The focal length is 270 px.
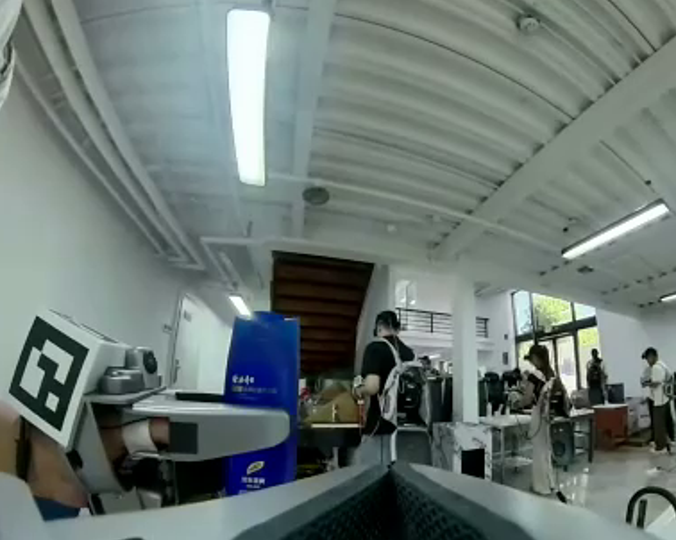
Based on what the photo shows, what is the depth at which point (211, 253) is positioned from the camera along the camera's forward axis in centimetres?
308.6

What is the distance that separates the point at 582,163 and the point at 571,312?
14.216 ft

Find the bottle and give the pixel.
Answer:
(261, 394)

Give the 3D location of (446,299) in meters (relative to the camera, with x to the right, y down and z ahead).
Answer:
(2.201, 0.560, 5.226)

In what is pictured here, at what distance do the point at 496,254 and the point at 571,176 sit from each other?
1509 mm

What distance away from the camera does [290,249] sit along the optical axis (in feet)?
9.932

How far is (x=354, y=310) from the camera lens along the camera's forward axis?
3.714 metres

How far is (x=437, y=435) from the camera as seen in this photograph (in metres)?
2.235

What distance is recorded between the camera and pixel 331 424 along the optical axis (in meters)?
2.209

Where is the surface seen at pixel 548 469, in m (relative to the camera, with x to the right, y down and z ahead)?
(2.049, 1.928, 1.694)

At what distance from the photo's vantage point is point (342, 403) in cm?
242.9

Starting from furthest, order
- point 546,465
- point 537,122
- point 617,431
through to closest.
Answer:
point 617,431 > point 546,465 > point 537,122

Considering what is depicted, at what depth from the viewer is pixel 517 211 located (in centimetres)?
231.8

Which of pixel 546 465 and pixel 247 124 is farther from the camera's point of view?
pixel 546 465

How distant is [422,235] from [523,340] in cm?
386.7

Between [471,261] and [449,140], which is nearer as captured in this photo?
[449,140]

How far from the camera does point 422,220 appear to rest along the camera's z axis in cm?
272.5

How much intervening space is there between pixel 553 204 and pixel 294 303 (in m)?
3.248
